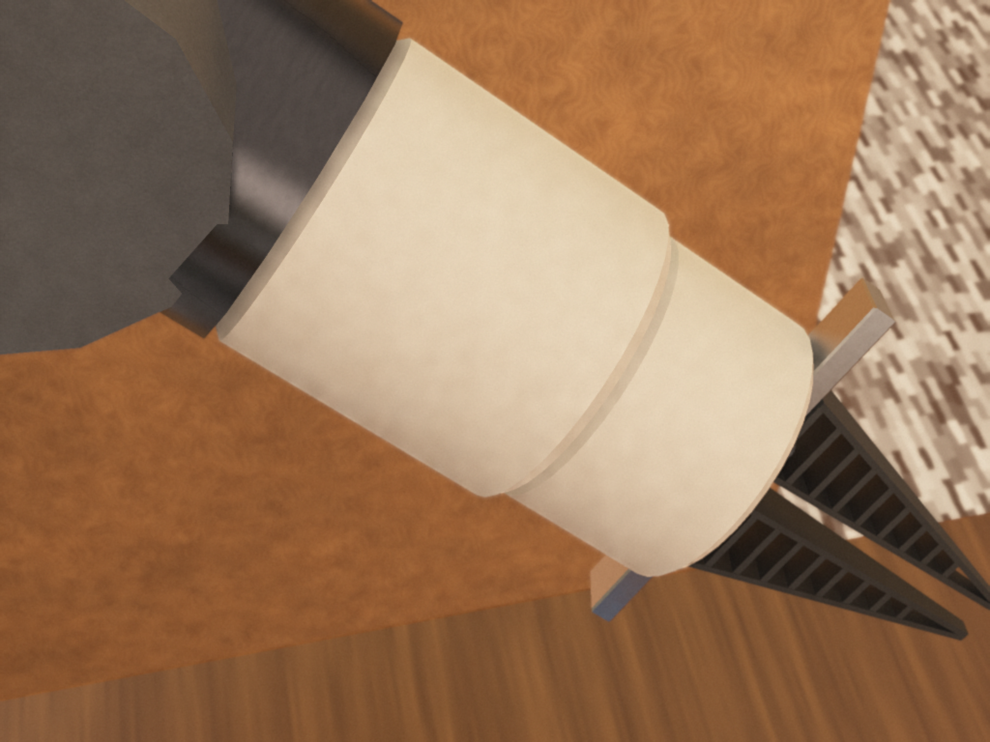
How far would I have to move to get from the surface at 545,324 to the surface at 664,561 in a straight line? Roughly is fine.
The surface at 545,324 and the surface at 664,561 are 6 cm apart.

How far would I have to move to get from the surface at 86,66 to the surface at 877,210 in a straight line? Roughly is fine.
The surface at 86,66 and the surface at 877,210 are 161 cm apart.

How far would I have to move to get from the surface at 640,215 to the surface at 822,347 in a straight line? Roughly is fine.
The surface at 640,215 and the surface at 822,347 are 5 cm apart.

The surface at 664,561: less than 60 cm from camera? (yes/no)
Yes

the depth at the surface at 86,66? Roughly is fine.
The surface at 86,66 sits 22 cm from the camera.

What's the z-distance of the surface at 822,347 from the camera? Roughly is fine.
In camera coordinates, the surface at 822,347 has a depth of 29 cm.

